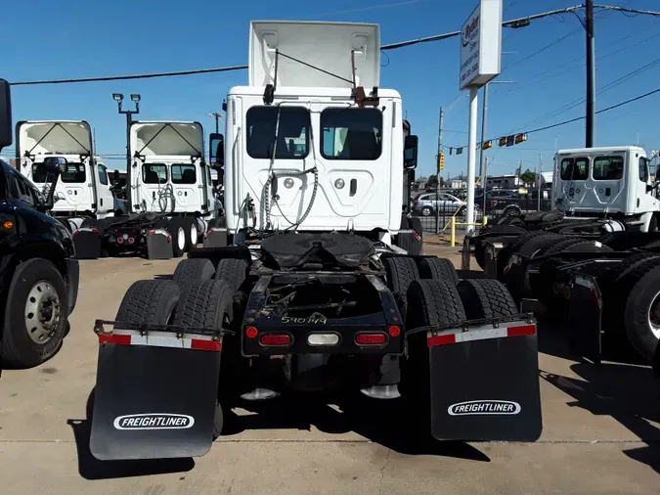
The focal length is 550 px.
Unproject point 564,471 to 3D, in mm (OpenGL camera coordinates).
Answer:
(1472, -1401, -3457)

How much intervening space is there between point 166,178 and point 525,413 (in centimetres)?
1465

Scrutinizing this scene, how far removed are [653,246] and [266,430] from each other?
16.1 feet

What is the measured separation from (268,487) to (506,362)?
62.7 inches

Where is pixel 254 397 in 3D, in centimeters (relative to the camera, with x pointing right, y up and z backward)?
(-49, -98, -360)

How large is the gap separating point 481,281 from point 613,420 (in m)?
1.56

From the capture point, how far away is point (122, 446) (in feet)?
10.4

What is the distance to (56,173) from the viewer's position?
6.33 metres

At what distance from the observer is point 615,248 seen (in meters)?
7.56

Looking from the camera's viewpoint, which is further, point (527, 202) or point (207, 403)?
point (527, 202)

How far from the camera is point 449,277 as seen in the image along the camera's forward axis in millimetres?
4977

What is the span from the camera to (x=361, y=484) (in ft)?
10.8

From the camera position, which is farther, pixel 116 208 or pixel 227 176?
pixel 116 208

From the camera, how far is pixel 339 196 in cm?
638

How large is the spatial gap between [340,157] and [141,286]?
326cm

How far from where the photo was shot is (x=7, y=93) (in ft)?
14.1

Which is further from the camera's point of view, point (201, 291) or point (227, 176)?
point (227, 176)

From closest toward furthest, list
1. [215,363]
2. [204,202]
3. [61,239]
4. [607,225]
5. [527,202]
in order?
1. [215,363]
2. [61,239]
3. [607,225]
4. [204,202]
5. [527,202]

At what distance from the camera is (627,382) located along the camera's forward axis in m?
4.98

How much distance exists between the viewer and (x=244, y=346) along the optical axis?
328 cm

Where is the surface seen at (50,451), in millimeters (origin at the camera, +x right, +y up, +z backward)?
(-1895, -1381, -3734)

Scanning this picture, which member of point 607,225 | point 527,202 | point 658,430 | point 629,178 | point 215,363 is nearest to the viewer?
point 215,363

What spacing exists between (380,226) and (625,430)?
3337mm
